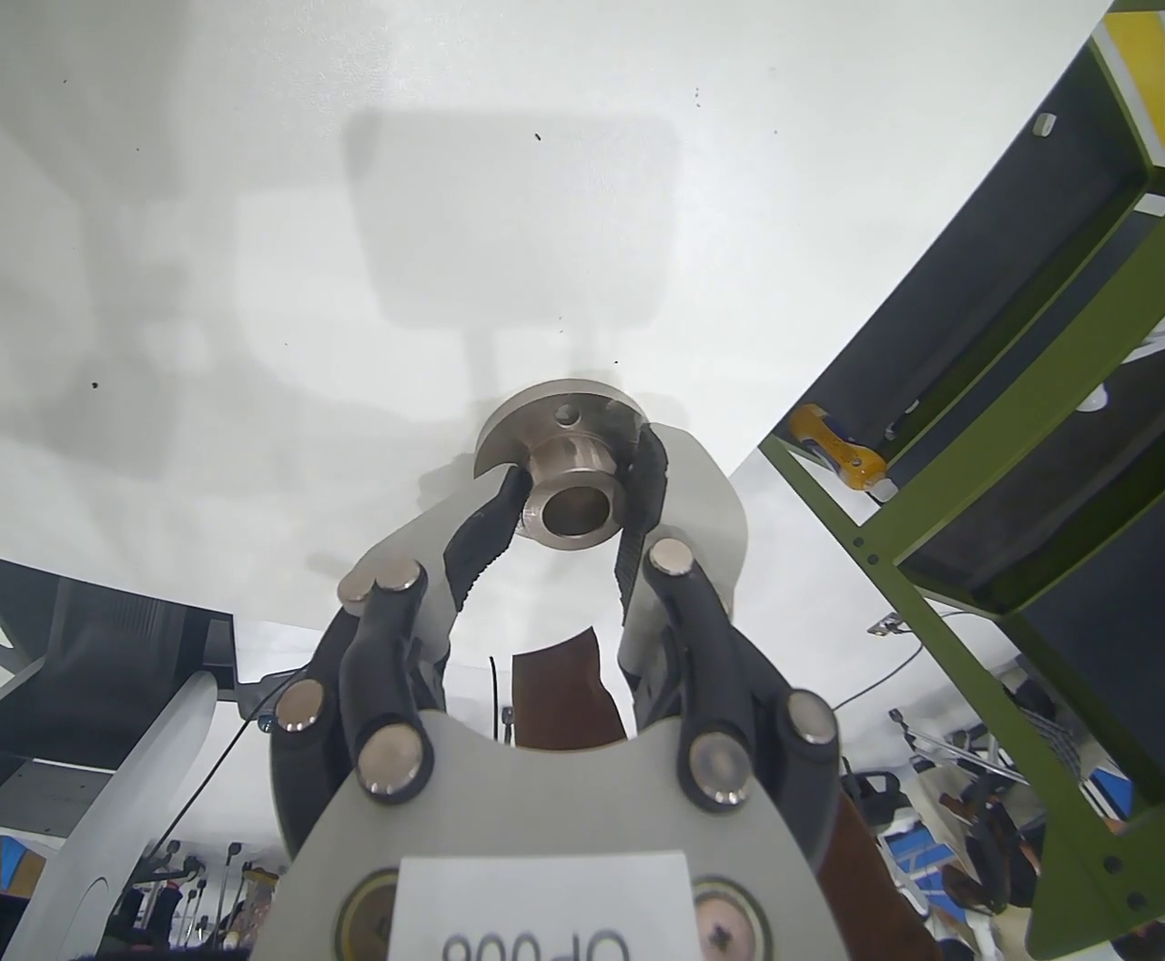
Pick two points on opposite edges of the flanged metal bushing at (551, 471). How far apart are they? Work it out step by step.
Physical size ≈ 4.4 cm
Edges: (537, 540), (571, 380)
Size in the image = √((571 - 537)² + (540 - 380)²) = 164 px
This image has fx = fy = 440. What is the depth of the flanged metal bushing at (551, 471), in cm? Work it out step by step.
Distance = focal length × physical size / size in the image = 440 × 4.4 / 164 = 11.8 cm
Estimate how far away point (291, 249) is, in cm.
9.2
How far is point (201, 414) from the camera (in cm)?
11.3
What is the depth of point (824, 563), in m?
1.300
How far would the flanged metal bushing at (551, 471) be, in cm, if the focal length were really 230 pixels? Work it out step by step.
Distance = focal length × physical size / size in the image = 230 × 4.4 / 164 = 6.2 cm
